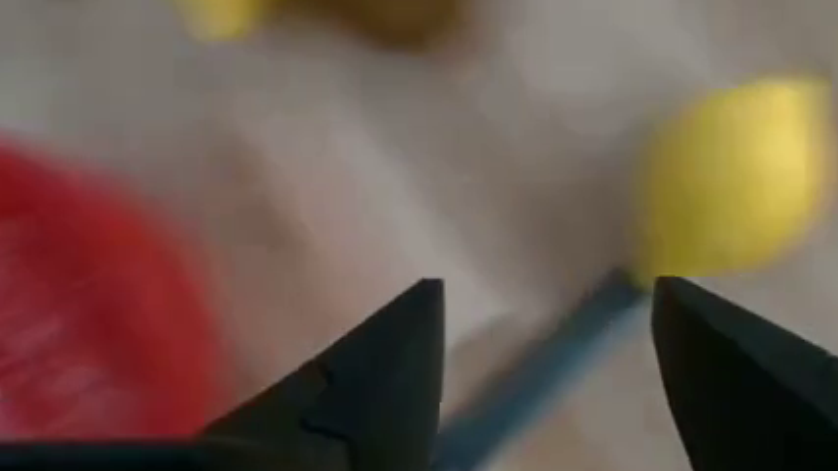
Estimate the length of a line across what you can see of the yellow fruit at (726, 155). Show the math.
True size ~ 4.4 cm
Endpoints: (716, 92), (745, 266)
Size in the image = sqrt((745 - 716)**2 + (266 - 92)**2) = 176 px
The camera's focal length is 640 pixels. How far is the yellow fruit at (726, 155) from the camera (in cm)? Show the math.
Distance from the camera = focal length * true size / size in the image = 640 * 4.4 / 176 = 16.0 cm
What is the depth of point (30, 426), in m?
0.21
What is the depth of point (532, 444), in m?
0.21
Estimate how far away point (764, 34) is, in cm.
17.9
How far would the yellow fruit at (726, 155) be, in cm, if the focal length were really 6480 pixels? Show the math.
Distance from the camera = focal length * true size / size in the image = 6480 * 4.4 / 176 = 162.0 cm
